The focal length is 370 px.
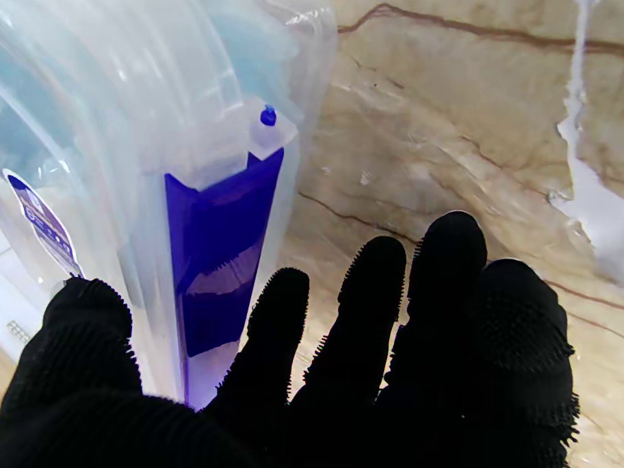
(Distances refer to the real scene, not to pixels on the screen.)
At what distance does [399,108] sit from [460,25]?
2.5 centimetres

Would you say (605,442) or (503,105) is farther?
(605,442)

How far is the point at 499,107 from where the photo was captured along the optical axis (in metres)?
0.096

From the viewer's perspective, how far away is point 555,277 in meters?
0.110

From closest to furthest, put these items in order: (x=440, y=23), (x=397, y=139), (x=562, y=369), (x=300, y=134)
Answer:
(x=562, y=369) → (x=440, y=23) → (x=397, y=139) → (x=300, y=134)

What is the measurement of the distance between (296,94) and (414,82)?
0.040 meters

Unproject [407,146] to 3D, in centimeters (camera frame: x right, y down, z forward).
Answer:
(2.9, -2.7, 11.6)

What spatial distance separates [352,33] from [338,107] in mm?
22

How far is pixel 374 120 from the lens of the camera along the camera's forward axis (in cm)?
11.8

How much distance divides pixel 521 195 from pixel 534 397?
0.180 feet

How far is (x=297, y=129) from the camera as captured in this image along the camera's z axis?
136 mm

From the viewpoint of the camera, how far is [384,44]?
104 millimetres

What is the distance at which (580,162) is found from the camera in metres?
0.092

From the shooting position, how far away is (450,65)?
0.098 m

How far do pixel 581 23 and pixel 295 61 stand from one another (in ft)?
0.242

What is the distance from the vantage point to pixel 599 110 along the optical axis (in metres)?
0.085

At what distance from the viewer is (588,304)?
0.109m

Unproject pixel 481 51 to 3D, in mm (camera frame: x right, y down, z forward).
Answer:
(40, -43, 92)

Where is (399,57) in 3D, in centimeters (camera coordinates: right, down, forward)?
(2.3, -4.7, 10.4)

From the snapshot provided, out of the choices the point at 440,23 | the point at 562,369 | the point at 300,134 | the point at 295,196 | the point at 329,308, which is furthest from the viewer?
the point at 329,308

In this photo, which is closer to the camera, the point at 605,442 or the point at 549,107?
the point at 549,107

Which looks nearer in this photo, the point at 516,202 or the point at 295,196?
the point at 516,202

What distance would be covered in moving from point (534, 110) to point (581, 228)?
34 millimetres
